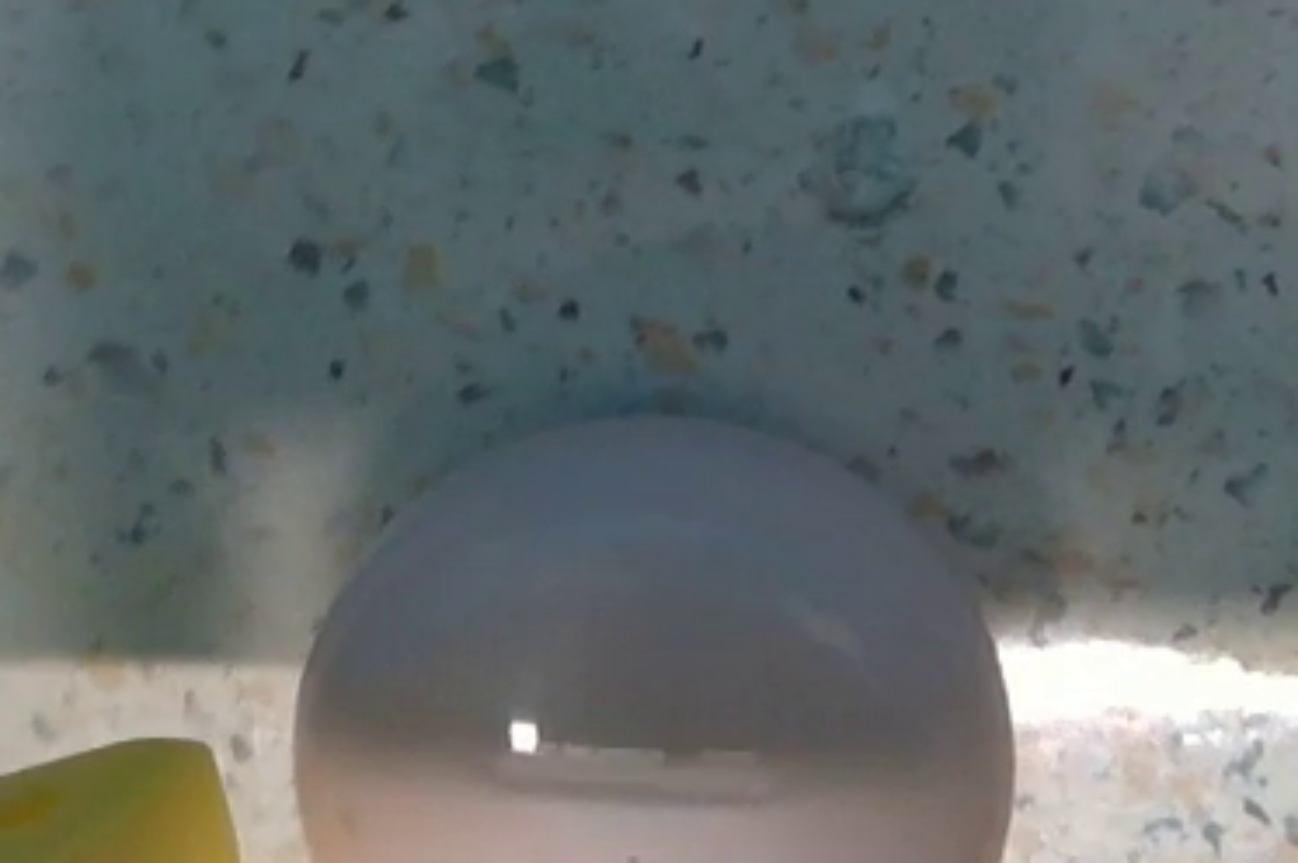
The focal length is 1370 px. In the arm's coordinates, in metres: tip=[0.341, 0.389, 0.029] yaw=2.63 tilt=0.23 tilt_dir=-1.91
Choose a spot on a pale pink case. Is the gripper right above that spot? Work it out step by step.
Pale pink case: at (652, 742)
Spot straight below the gripper: (832, 808)
Offset right in the picture ≈ -0.012 m
Offset up in the picture ≈ 0.008 m
Picture right, in the arm's axes = (cos(yaw), sin(yaw)) = (cos(2.63), sin(2.63)) = (-0.872, 0.490)
Picture up, in the arm's axes = (-sin(yaw), cos(yaw)) = (-0.490, -0.872)
Move = offset right × picture right + offset up × picture up = -0.012 × (-0.872, 0.490) + 0.008 × (-0.490, -0.872) = (0.007, -0.013) m
Goal = tip + move = (0.341, 0.389) + (0.007, -0.013) = (0.348, 0.376) m
Length of the move = √(0.007² + (-0.013)²) = 0.015 m
Lined up (within 0.02 m)? 0.015 < 0.02, so yes
